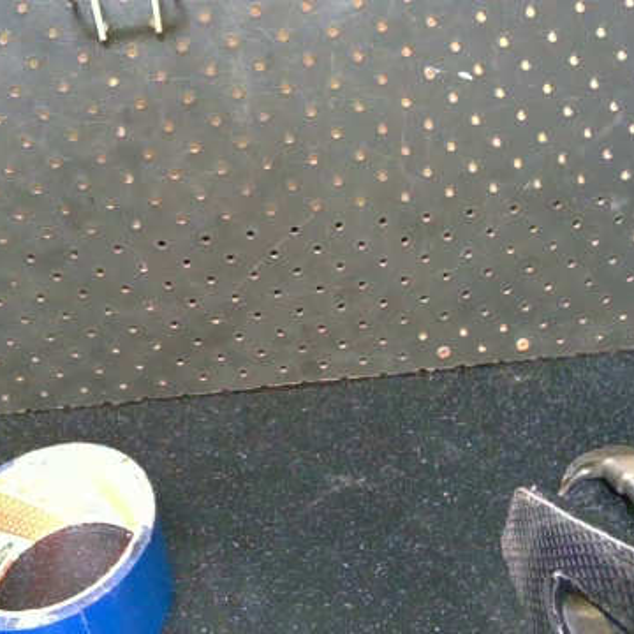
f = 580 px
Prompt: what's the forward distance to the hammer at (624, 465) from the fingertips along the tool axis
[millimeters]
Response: 139 mm

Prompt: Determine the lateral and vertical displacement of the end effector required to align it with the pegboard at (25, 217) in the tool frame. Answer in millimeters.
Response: Left by 128 mm, down by 28 mm

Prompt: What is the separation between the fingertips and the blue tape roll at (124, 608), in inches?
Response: 5.8 in

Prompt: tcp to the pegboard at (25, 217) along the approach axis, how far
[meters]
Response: 0.239 m

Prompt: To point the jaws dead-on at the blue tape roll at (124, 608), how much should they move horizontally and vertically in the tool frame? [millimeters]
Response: Left by 46 mm, down by 123 mm

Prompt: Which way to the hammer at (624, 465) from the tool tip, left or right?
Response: Right

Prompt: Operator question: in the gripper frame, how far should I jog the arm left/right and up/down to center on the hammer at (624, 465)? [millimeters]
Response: Right by 179 mm, down by 116 mm

